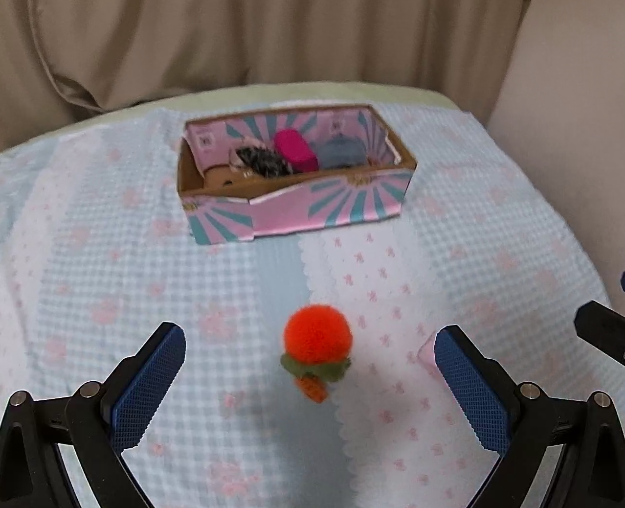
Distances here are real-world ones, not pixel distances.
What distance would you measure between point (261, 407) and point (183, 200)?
245 millimetres

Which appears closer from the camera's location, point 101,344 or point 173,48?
point 101,344

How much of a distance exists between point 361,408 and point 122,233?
39.5 cm

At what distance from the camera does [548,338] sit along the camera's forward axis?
0.323m

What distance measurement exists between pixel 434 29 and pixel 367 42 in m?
0.236

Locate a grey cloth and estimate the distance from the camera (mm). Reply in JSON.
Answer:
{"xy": [342, 155], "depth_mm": 426}

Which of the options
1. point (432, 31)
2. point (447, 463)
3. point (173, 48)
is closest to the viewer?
point (447, 463)

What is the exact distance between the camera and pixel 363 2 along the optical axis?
0.578m

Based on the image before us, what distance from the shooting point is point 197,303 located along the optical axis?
1.103 ft

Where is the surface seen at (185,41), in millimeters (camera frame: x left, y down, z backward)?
(308, -511, -546)

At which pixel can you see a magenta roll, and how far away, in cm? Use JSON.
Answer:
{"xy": [294, 153], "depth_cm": 41.9}

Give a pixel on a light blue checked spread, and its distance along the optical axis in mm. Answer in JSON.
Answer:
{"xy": [81, 285], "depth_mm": 326}

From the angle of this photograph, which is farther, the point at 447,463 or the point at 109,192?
the point at 109,192

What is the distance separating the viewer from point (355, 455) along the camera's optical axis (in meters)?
0.252

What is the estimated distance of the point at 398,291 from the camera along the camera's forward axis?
0.364 metres

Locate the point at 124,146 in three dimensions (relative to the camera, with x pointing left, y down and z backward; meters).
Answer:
(0.383, -0.216, -0.497)

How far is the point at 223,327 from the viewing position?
0.323m

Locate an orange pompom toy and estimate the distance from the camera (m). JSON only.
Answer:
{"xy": [317, 342], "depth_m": 0.290}

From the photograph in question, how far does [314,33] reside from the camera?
64.5 centimetres

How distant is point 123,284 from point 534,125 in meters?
1.010

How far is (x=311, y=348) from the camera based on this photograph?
0.945ft
